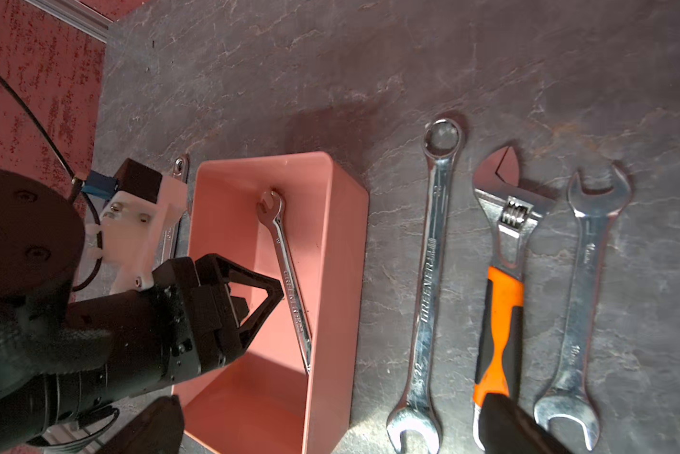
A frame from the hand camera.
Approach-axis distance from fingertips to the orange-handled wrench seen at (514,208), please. ~156 mm
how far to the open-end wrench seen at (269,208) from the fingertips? ~285 mm
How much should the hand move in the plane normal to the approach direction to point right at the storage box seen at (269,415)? 58 mm left and 209 mm down
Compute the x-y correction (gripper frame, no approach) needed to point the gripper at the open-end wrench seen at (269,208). 66 mm left and 51 mm down
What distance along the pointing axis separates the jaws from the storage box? ~149 mm
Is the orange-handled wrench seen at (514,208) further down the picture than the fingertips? No
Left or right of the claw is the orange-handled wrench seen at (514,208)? Right
